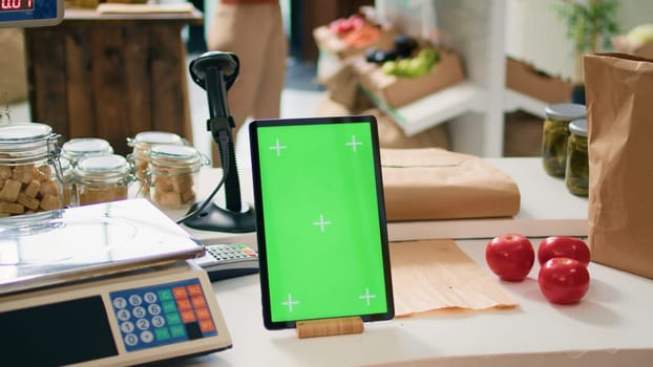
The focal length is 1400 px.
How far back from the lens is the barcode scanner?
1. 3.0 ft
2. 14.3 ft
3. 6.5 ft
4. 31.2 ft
3. 6.5 ft
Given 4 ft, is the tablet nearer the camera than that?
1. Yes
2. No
2. No
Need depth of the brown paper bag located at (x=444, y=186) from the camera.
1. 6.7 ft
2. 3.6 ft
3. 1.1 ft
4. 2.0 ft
1. 6.7 ft
